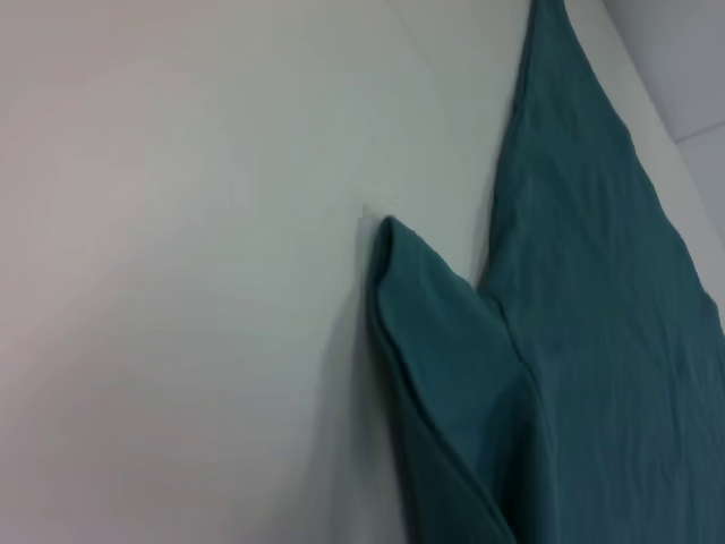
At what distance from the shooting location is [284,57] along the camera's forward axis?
24.5cm

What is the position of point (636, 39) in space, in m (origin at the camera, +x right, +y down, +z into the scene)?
(0.354, -0.300, 0.879)

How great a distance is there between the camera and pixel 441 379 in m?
0.262

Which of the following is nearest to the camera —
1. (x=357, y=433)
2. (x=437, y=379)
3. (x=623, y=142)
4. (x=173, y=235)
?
(x=173, y=235)

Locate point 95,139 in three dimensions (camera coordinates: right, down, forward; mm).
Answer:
(-62, -33, 168)

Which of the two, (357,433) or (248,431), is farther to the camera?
(357,433)

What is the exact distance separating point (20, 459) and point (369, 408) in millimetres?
114

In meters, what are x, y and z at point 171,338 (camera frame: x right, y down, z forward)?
(-0.044, 0.015, 0.168)

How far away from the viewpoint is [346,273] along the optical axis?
9.24 inches

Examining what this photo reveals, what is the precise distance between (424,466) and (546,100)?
1.115ft

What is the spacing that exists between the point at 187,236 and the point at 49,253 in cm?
4.0

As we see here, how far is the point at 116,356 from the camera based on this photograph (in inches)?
6.07

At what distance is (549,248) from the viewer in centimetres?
40.3

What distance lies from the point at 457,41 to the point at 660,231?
0.366 meters

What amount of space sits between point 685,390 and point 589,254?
0.178 m

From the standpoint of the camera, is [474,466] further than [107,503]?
Yes

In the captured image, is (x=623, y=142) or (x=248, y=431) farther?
(x=623, y=142)

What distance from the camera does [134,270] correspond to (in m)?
0.165

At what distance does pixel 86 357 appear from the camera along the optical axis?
0.148 meters

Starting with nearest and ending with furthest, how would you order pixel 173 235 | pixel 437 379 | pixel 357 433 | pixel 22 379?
pixel 22 379 → pixel 173 235 → pixel 357 433 → pixel 437 379

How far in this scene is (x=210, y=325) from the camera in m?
0.179

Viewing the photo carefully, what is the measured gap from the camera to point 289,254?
0.700 ft

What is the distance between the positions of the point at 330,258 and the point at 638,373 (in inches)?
12.47
